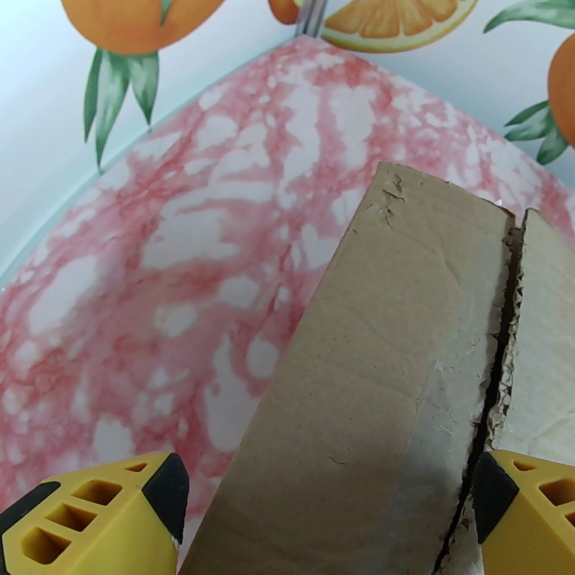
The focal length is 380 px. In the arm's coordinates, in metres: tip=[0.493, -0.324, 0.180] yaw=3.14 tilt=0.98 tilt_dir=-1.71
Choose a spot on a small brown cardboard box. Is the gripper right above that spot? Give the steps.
Small brown cardboard box: at (448, 336)
Spot straight below the gripper: (301, 465)
Error right in the image ≈ 0.052 m
Error up in the image ≈ 0.042 m
Image right, in the arm's axes = (cos(yaw), sin(yaw)) = (cos(3.14), sin(3.14)) = (-1.000, 0.002)
Image up, in the arm's axes = (-sin(yaw), cos(yaw)) = (-0.002, -1.000)
Move = error right * image right + error up * image up = 0.052 * (-1.000, 0.002) + 0.042 * (-0.002, -1.000) = (-0.052, -0.042) m
Goal = tip + move = (0.493, -0.324) + (-0.052, -0.042) = (0.441, -0.366) m
Distance to move = sqrt((-0.052)^2 + (-0.042)^2) = 0.067 m
Lined up (within 0.02 m)? 0.067 >= 0.02, so no
